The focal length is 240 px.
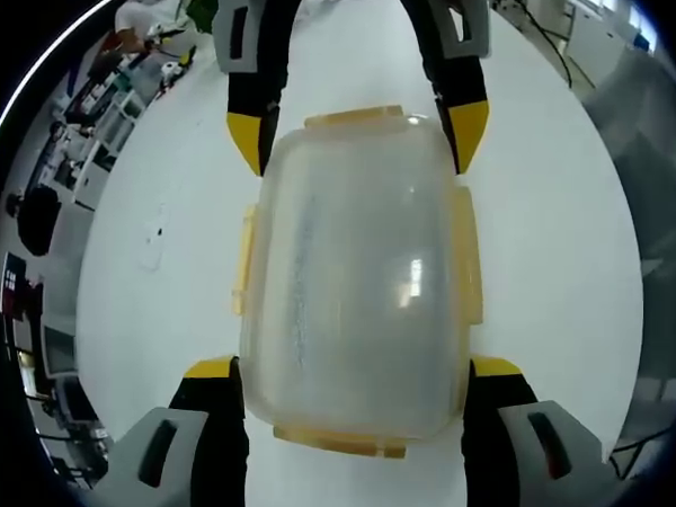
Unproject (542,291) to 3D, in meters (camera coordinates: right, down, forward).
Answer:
(0.151, 0.030, 0.128)

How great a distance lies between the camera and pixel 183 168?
0.948ft

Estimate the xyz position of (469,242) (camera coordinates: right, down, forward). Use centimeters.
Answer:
(6.0, -0.5, 9.8)

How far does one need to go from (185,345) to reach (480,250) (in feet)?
0.942

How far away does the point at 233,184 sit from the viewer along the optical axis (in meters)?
0.238

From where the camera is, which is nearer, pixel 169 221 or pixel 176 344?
pixel 176 344

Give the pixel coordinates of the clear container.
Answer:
(352, 281)

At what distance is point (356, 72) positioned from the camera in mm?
243

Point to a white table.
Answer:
(571, 258)

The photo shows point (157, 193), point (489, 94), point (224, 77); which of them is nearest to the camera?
point (489, 94)

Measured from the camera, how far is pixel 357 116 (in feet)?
0.433

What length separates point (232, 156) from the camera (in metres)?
0.255

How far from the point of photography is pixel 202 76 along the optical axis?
1.421ft

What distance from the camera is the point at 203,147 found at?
0.287 m

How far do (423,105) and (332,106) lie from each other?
99mm

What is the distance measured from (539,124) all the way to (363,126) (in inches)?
8.10

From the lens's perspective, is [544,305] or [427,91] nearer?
[544,305]

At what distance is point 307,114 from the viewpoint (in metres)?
0.238

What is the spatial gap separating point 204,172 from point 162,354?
0.763ft
